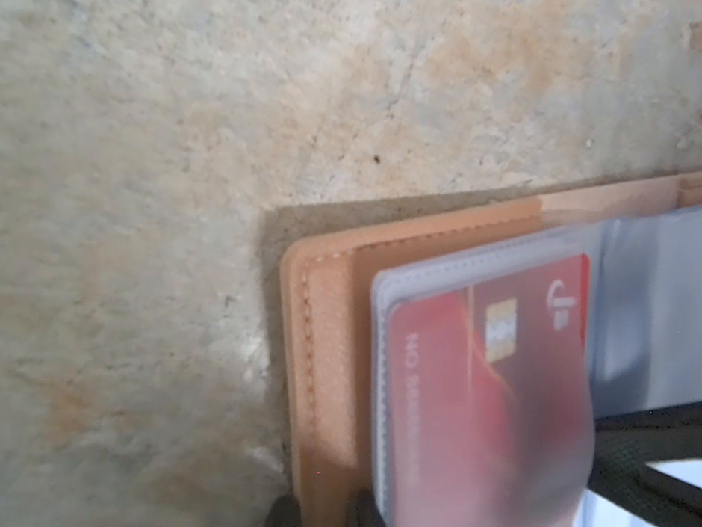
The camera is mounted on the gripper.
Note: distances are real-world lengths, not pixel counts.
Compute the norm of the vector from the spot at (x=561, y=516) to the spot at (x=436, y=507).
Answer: roughly 4.1 cm
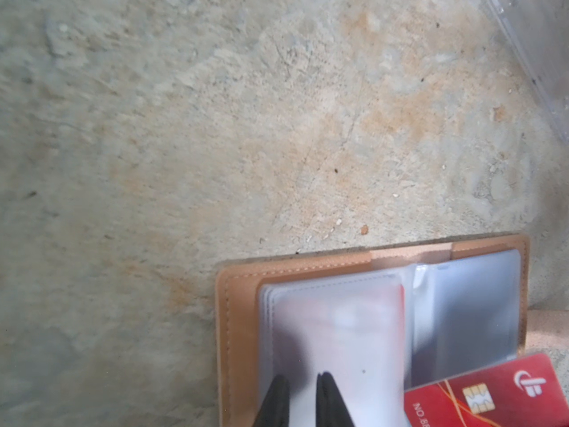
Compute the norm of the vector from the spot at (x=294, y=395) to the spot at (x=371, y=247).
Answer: roughly 5.8 cm
